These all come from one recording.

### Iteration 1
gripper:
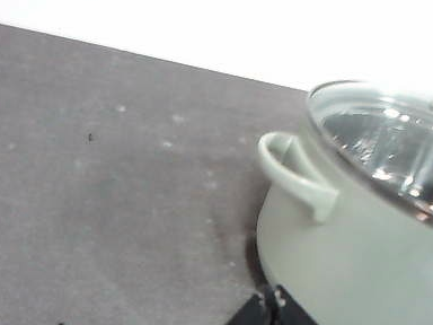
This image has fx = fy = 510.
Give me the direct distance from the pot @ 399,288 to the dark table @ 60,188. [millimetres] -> 299 mm
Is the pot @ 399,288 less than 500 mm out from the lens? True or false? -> true
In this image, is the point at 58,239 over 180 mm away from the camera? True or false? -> true
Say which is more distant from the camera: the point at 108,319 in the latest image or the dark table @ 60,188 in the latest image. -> the dark table @ 60,188 in the latest image
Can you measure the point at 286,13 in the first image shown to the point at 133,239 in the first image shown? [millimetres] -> 520 mm

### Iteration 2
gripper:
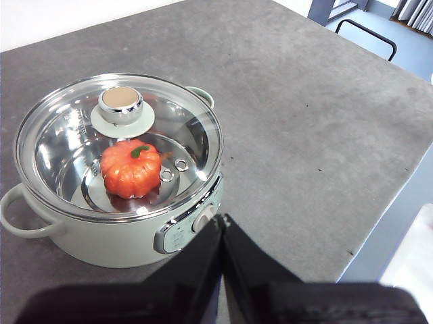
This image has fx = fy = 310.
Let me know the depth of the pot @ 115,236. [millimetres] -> 327 mm

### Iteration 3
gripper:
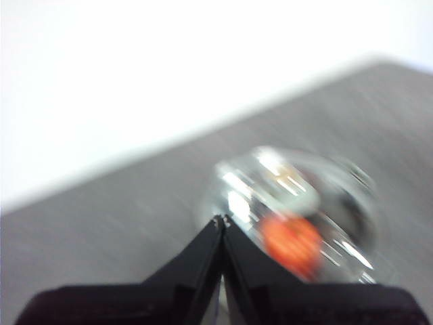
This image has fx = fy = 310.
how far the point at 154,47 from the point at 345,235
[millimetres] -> 584 mm
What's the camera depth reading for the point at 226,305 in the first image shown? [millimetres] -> 377 mm
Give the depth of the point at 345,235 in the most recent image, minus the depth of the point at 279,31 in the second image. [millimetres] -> -421 mm
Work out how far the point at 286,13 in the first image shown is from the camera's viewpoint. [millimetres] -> 811 mm
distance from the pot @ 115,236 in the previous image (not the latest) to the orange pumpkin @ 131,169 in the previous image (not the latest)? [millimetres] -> 94 mm
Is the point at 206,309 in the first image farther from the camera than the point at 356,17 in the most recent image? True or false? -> false
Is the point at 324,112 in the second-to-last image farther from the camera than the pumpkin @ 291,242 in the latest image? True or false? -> true
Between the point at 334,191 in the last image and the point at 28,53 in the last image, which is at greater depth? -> the point at 28,53 in the last image
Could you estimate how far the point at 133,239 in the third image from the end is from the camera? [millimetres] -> 419 mm
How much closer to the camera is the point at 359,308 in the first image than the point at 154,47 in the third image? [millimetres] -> 432 mm
